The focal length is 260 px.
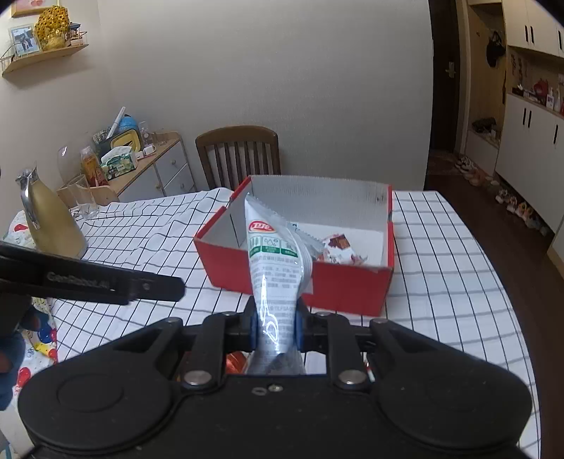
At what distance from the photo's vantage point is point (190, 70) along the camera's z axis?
1.00 metres

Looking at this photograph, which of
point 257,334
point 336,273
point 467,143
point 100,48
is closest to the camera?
point 257,334

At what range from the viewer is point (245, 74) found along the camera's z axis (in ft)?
3.32

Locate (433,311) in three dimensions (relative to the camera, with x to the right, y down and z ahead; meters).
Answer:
(0.236, 0.107, 0.335)

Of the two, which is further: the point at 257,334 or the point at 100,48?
the point at 100,48

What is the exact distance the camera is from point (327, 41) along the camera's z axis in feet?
2.89

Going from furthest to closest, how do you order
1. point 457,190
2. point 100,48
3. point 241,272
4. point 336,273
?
point 457,190, point 100,48, point 241,272, point 336,273

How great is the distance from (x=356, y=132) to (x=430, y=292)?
0.99m

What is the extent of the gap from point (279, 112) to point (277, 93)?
0.09m

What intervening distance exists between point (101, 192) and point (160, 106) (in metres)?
0.64

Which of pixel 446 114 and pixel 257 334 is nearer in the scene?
pixel 257 334

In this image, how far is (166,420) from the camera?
0.04m

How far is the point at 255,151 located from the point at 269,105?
232 millimetres

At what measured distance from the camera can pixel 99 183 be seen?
0.80 meters

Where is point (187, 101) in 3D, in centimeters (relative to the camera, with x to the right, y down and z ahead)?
(-43.9, -68.2, 110.8)

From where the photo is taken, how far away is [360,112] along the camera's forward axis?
1.08 metres

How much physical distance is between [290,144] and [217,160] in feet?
1.26

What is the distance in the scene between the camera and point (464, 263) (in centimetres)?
39.3

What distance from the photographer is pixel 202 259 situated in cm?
39.5

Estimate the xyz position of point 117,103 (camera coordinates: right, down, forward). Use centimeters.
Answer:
(-87.1, -74.9, 110.4)

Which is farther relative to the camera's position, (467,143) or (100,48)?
(467,143)

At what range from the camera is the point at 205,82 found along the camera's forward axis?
3.433 ft

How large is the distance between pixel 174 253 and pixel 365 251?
38.0 centimetres
